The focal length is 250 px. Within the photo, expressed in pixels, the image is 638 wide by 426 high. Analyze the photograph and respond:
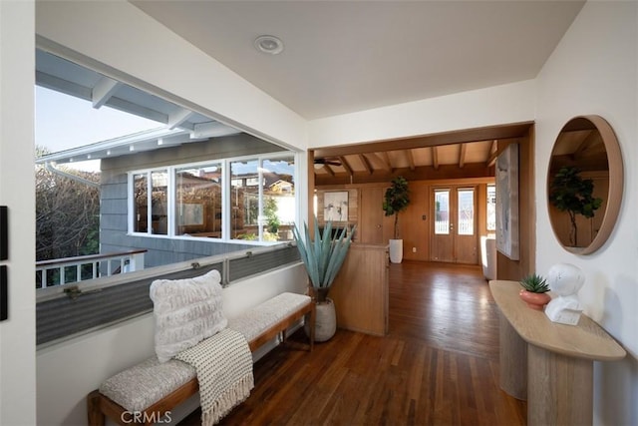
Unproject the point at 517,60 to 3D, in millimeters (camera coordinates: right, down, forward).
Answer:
(1515, -1162, 1898)

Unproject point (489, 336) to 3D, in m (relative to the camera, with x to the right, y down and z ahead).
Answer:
(1.87, 1.35, 2.73)

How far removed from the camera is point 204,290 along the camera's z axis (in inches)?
63.8

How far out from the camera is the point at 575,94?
153cm

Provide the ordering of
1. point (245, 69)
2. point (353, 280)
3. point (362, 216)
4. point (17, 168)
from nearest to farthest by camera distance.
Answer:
point (17, 168), point (245, 69), point (353, 280), point (362, 216)

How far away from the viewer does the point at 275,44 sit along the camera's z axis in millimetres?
1729

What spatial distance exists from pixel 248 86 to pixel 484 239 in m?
5.20

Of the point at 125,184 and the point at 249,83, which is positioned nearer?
the point at 249,83

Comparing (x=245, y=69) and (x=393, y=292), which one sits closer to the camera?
(x=245, y=69)

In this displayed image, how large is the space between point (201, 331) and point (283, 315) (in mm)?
723

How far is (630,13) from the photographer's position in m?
1.09

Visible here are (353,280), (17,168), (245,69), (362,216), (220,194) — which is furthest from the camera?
(362,216)

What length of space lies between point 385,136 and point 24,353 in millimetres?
2854

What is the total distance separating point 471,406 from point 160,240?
4.34 m

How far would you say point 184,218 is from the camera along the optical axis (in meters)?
3.97

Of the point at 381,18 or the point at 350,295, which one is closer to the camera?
the point at 381,18

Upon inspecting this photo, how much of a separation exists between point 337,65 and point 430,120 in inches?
45.5

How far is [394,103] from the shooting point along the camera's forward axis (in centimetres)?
266

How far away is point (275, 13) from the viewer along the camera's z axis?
1464 millimetres

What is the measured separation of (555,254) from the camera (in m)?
1.82

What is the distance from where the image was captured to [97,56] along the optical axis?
127 centimetres

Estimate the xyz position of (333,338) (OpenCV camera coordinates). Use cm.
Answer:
(16, 138, 274)

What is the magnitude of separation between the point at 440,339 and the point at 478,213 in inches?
188
